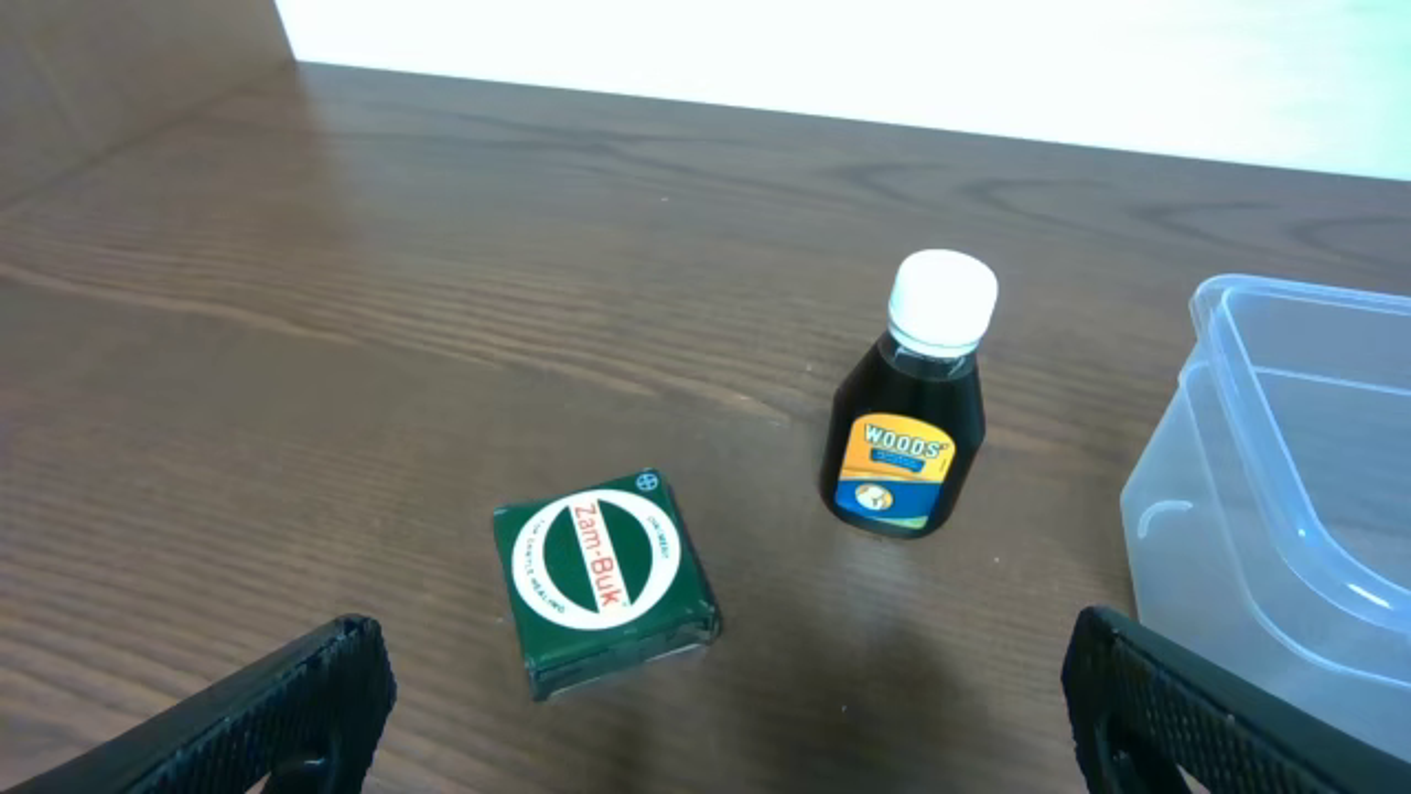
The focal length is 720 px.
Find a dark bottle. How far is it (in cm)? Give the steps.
Location: (909, 409)
Opposite edges: (853, 371), (982, 414)
Size in pixels = √((982 − 853)² + (414 − 371)²) = 136 px
Physical size ≈ 4.6 cm
Distance from the camera = focal length × physical size / size in pixels = 720 × 4.6 / 136 = 24.4 cm
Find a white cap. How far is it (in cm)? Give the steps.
Location: (949, 287)
Opposite edges: (929, 356), (954, 253)
Size in pixels = √((954 − 929)² + (356 − 253)²) = 106 px
Physical size ≈ 3.3 cm
Distance from the camera = focal length × physical size / size in pixels = 720 × 3.3 / 106 = 22.4 cm
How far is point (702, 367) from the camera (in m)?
0.354
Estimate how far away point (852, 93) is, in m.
0.567
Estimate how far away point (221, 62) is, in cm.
58.8
